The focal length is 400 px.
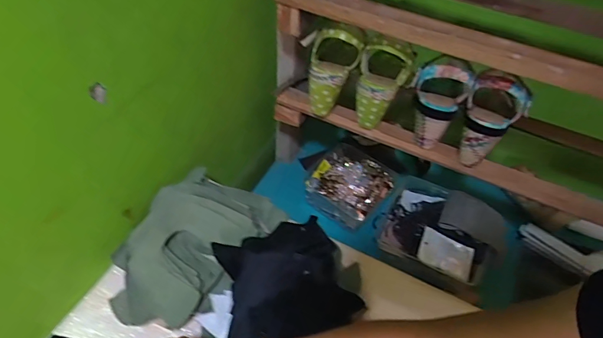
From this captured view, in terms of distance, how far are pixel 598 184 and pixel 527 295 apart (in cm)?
31.4

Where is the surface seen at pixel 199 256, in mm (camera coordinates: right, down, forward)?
(-145, 125, 578)

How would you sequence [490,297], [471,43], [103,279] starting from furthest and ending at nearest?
1. [490,297]
2. [103,279]
3. [471,43]

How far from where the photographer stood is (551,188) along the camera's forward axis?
0.60m

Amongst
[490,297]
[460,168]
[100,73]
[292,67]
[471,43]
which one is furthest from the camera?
[490,297]

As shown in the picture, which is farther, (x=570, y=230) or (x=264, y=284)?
(x=570, y=230)

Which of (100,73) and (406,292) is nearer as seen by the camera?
(100,73)

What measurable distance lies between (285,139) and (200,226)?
372mm

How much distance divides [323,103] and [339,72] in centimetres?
6.1

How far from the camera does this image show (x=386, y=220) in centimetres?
81.5

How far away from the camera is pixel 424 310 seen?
22.53 inches

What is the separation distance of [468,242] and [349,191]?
0.795 ft

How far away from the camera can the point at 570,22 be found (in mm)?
608

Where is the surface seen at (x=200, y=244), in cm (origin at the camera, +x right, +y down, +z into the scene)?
(-14.5, 10.9, 58.5)

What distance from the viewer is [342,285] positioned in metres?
0.57

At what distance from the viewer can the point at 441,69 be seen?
1.926ft

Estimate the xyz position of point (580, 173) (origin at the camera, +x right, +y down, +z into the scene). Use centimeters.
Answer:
(64.3, 1.0, 93.3)

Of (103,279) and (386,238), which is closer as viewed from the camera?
(103,279)

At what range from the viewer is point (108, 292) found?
1.910 ft

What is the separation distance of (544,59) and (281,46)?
1.352 feet

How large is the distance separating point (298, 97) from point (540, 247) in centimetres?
58.3

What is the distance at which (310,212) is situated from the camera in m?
0.90

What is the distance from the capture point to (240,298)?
0.53 metres
